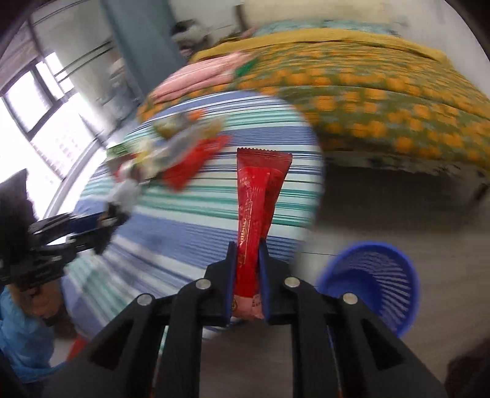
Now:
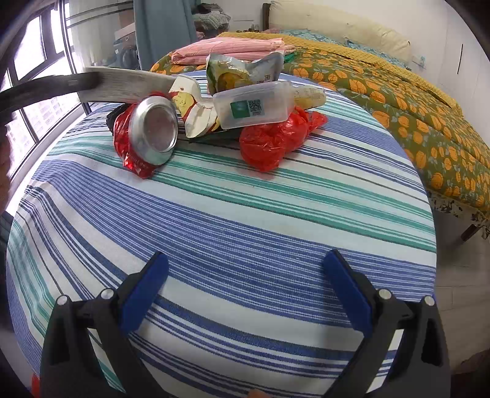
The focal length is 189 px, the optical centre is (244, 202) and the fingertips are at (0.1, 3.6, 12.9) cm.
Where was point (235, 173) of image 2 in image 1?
[166, 193]
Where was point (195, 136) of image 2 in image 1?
[152, 176]
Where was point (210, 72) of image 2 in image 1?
[156, 131]
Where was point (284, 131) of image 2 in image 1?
[187, 162]
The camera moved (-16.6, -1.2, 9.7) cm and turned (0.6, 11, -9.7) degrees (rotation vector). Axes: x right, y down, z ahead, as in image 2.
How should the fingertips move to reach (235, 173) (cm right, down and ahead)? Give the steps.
Match in image 1: (166, 193)
Lens distortion: too large to triangulate
Depth ≈ 15.9 cm
Right of the camera = (x - centre x) · depth / focal length = (235 - 244) · 15.9 / 189 = -0.8 cm
Down from the camera = (y - centre y) · depth / focal length = (173 - 202) · 15.9 / 189 = -2.4 cm
From the fingertips = (right, down, depth) - fingertips = (-0.8, -2.4, 15.9) - (0.1, 3.6, 12.9) = (-0.9, -6.0, 3.0) cm
Is that point where the fingertips would close? no
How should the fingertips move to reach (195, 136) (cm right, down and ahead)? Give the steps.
Match in image 1: (152, 176)
Lens distortion: too large to triangulate
Depth ≈ 16.6 cm
Right of the camera ≈ -4.6 cm
Down from the camera ≈ -6.3 cm
From the fingertips = (right, down, depth) - fingertips = (-4.6, -6.3, 16.6) - (0.1, 3.6, 12.9) = (-4.7, -9.9, 3.7) cm
Is that point where the fingertips would close? no
